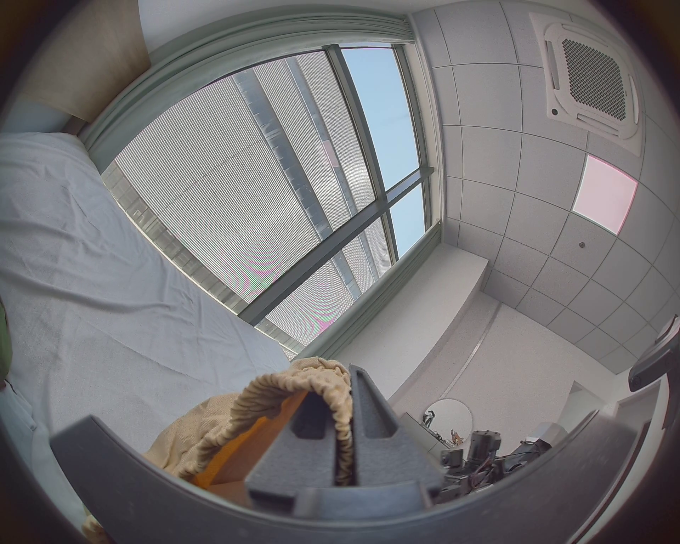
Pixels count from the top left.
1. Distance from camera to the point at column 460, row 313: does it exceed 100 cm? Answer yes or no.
Yes.
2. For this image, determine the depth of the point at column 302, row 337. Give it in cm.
177.1 cm.
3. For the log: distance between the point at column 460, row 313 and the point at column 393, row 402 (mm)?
1395 mm.
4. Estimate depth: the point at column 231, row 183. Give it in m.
0.933 m.
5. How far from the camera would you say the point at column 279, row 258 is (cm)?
136.9 cm.
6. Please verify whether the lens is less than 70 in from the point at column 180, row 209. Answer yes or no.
Yes.
